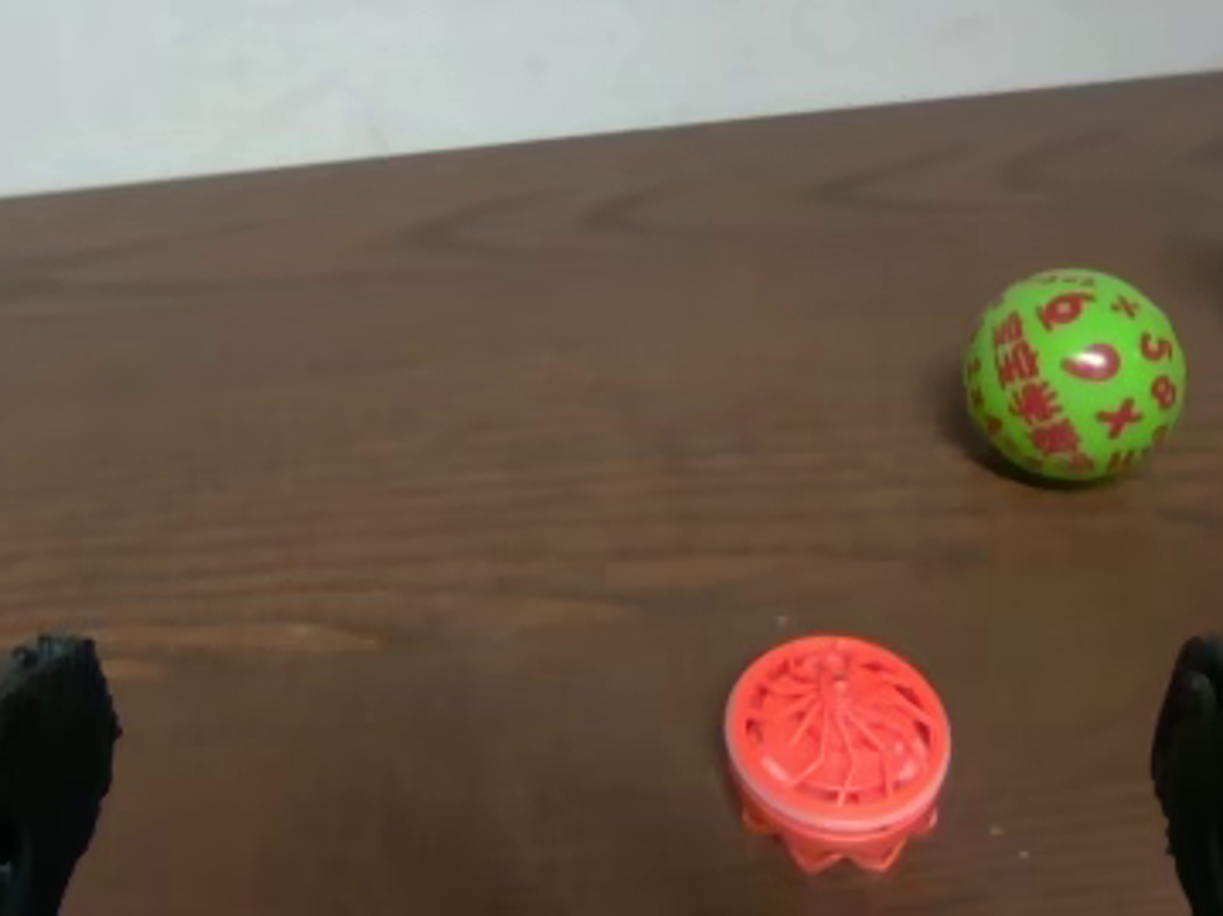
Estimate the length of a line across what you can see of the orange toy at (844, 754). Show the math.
Physical size ≈ 5.0 cm
Edge pixels: (730, 754), (948, 754)
Size in pixels = 948 − 730 = 218 px
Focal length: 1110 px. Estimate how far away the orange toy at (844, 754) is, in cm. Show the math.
Depth = focal length × physical size ÷ size in pixels = 1110 × 5.0 ÷ 218 = 25.5 cm
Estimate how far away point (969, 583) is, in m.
0.325
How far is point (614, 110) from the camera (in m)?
0.601
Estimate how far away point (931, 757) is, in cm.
25.2
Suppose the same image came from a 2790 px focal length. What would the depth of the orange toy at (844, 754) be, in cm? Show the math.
Depth = focal length × physical size ÷ size in pixels = 2790 × 5.0 ÷ 218 = 64.0 cm
